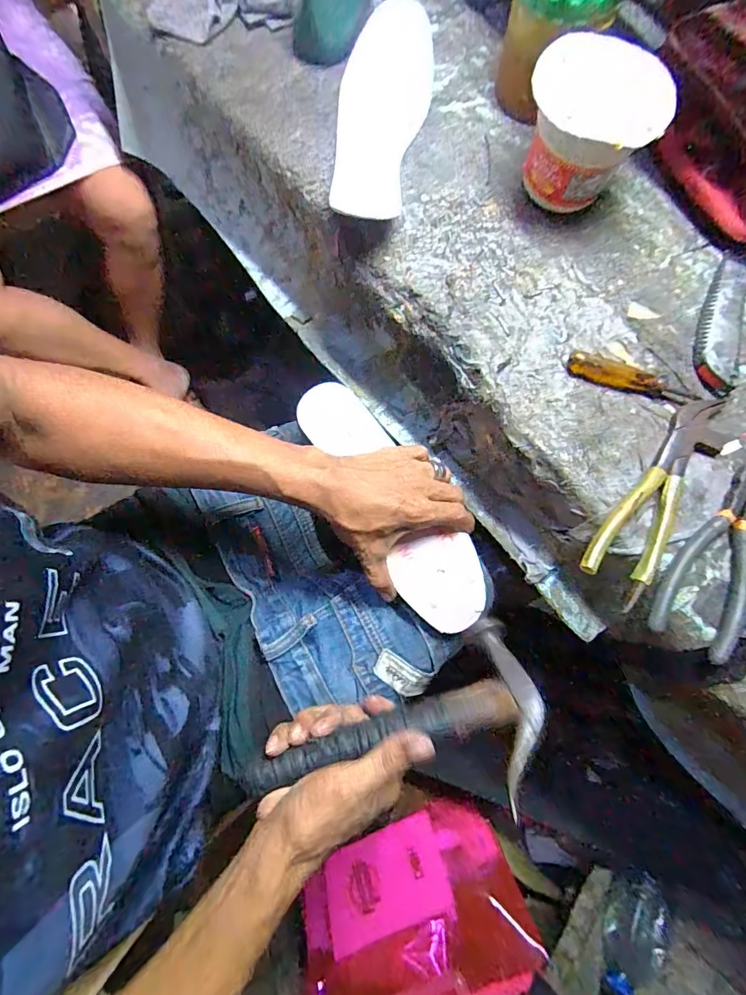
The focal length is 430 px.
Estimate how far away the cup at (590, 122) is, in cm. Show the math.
Edges: (577, 31), (577, 212)
Actual size across the line of sight: about 15.8 cm
Apparent size = 212 - 31 = 181 px
Distance = focal length * actual size / apparent size = 430 * 15.8 / 181 = 37.5 cm
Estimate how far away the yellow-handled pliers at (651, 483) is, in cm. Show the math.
Edges: (688, 403), (595, 574)
Actual size across the line of sight: about 15.9 cm
Apparent size = sqrt((688 - 595)^2 + (574 - 403)^2) = 195 px
Distance = focal length * actual size / apparent size = 430 * 15.9 / 195 = 35.1 cm
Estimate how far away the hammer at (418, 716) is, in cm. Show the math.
Edges: (245, 789), (502, 626)
Actual size across the line of sight: about 22.8 cm
Apparent size = sqrt((502 - 245)^2 + (789 - 626)^2) = 304 px
Distance = focal length * actual size / apparent size = 430 * 22.8 / 304 = 32.2 cm
